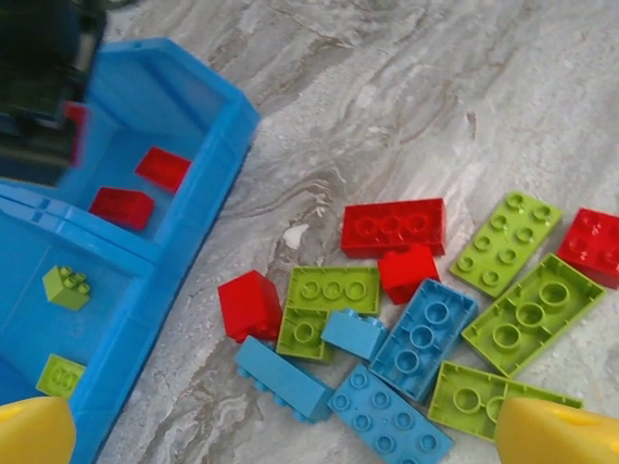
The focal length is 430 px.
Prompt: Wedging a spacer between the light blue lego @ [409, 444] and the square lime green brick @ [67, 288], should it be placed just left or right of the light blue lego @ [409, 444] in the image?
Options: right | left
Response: left

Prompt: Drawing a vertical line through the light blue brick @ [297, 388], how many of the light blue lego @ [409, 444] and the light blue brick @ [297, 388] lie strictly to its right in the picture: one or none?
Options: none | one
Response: one

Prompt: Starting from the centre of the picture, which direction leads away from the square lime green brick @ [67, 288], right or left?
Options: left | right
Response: right

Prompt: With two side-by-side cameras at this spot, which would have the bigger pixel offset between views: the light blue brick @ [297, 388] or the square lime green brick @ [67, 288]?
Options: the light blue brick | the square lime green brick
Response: the light blue brick

